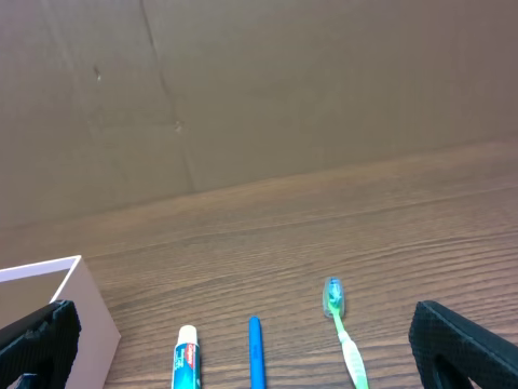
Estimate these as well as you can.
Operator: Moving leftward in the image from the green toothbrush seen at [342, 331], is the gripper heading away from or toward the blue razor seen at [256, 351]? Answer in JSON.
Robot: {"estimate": "toward"}
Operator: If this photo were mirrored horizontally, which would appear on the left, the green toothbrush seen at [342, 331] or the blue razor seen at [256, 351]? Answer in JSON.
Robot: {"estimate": "the green toothbrush"}
